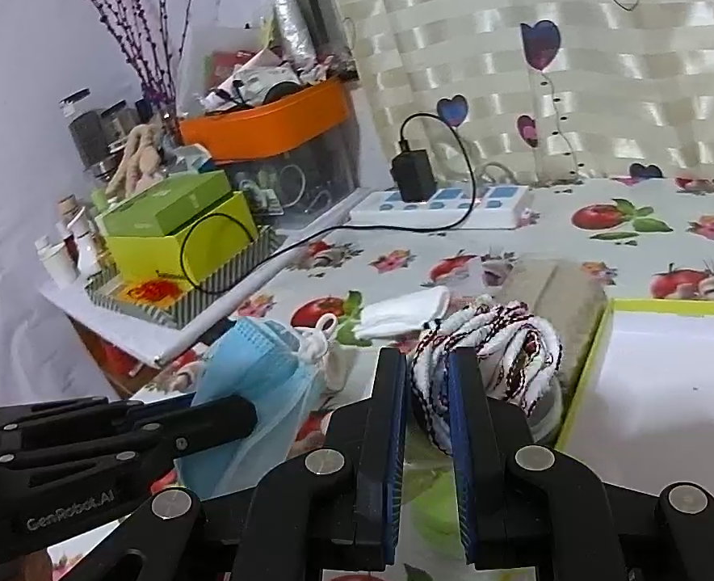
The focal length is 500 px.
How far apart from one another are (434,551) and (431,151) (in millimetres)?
605

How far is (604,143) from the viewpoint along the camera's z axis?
0.58 meters

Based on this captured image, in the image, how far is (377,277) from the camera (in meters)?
0.59

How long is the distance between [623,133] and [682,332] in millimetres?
336

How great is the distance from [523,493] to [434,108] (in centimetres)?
69.4

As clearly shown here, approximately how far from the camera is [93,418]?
0.20 metres

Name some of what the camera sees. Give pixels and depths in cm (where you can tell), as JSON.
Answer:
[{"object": "power strip", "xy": [447, 204], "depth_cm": 64.9}, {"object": "red-and-white trimmed cuff", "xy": [489, 351]}, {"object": "box", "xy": [690, 383], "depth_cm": 29.9}]

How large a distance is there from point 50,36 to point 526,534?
133.1 centimetres

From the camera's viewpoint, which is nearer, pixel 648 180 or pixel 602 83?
pixel 602 83

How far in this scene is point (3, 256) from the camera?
99.4 cm

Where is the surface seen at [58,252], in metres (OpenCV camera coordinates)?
(-0.680, -0.066, 0.978)

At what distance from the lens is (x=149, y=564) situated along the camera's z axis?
5.5cm

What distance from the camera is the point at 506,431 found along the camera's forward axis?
0.288ft

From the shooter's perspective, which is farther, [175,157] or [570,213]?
[175,157]

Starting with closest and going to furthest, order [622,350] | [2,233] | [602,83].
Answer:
[622,350] < [602,83] < [2,233]

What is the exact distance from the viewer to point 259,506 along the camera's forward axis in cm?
6.9

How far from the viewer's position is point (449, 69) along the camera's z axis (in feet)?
2.11

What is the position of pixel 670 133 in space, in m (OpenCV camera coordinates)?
(0.394, -0.193, 0.514)
